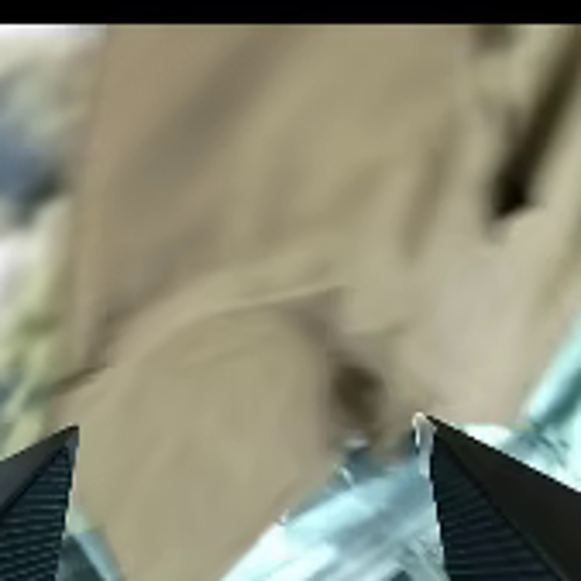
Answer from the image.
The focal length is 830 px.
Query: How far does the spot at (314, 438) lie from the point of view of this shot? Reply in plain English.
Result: Around 45.4cm.
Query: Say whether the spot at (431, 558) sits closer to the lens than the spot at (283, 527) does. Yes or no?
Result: no
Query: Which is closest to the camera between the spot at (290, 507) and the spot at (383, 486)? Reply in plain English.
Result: Pretty sure it's the spot at (290, 507).
